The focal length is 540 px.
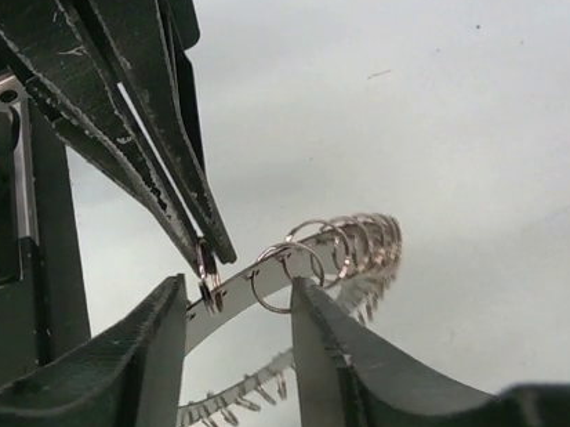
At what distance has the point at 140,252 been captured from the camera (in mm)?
441

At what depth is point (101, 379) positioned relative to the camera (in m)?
0.077

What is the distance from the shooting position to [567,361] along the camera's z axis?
1.241ft

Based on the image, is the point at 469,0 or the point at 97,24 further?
the point at 469,0

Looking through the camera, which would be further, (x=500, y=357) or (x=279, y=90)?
(x=279, y=90)

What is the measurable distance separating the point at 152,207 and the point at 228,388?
0.258 metres

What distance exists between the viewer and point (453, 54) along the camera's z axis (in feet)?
1.790

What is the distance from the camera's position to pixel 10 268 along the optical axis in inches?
16.74

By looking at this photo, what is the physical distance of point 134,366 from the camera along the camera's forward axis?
3.30 inches

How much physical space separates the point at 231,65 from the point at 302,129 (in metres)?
0.115

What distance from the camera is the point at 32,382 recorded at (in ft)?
0.247

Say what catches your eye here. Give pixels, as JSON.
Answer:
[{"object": "band", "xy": [244, 293]}]

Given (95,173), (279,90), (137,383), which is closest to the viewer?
(137,383)

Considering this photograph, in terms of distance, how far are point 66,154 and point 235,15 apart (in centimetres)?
24.1

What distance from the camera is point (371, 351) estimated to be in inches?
3.67

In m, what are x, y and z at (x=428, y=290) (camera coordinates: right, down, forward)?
(0.106, 0.058, 0.411)

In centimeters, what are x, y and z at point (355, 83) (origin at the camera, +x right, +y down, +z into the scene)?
(6.7, -12.5, 53.1)

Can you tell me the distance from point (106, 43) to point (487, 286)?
35.3cm
